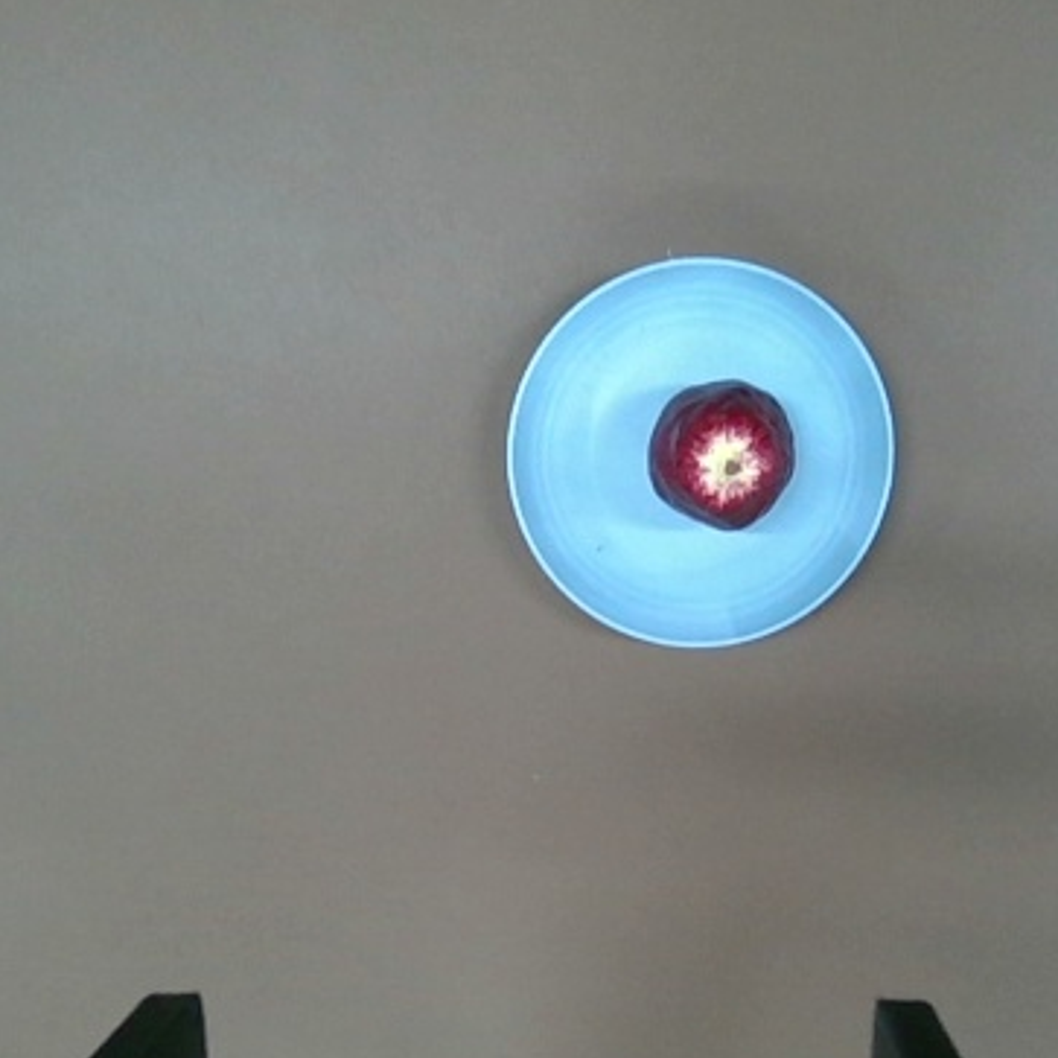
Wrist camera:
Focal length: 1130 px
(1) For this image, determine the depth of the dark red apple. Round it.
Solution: Roughly 0.52 m.
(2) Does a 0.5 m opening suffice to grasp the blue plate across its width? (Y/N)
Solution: Y.
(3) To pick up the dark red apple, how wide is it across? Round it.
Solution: Roughly 0.07 m.
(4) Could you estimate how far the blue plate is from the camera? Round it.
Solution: Roughly 0.61 m.
